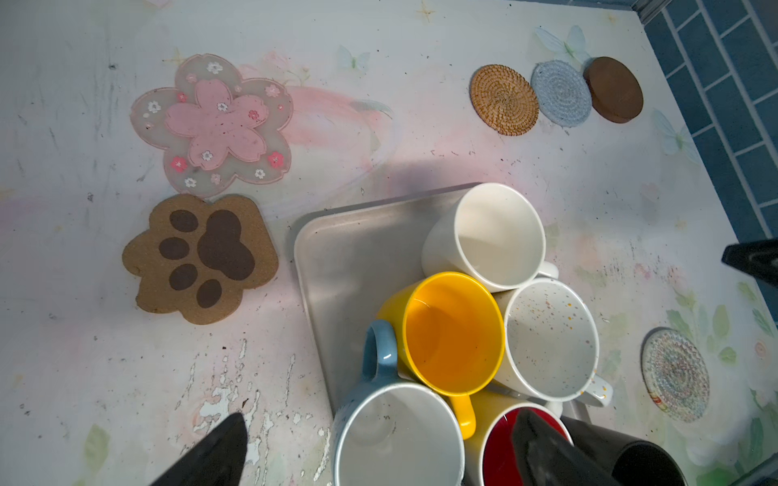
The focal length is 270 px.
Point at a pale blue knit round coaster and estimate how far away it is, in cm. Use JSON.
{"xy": [557, 83], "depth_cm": 42.6}
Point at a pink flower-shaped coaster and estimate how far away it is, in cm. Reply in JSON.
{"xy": [214, 120], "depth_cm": 28.7}
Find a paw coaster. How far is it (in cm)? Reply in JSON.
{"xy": [204, 254], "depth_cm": 25.9}
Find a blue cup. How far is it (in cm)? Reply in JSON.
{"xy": [387, 412], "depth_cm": 25.9}
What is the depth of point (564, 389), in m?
0.218
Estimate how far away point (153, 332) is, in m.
0.238
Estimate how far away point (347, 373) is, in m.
0.265
